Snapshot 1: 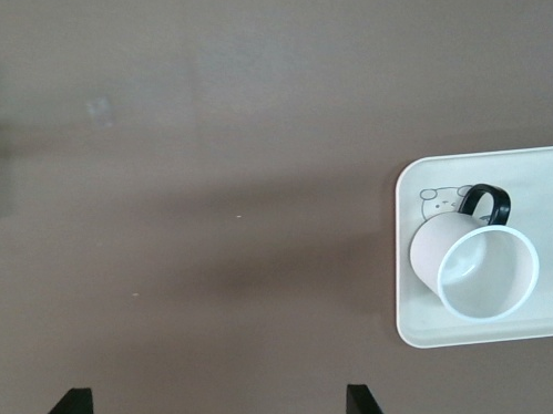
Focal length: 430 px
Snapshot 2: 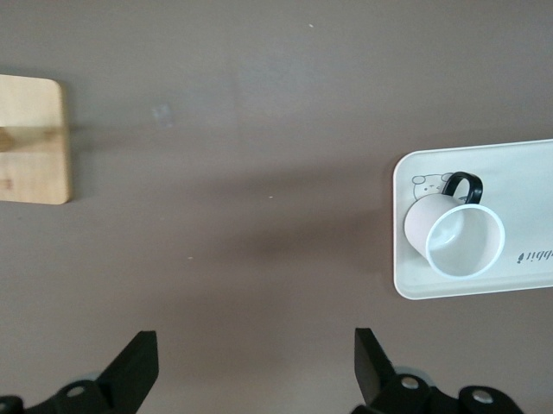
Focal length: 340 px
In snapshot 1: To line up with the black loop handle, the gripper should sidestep right.
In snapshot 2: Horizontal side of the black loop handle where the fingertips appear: left
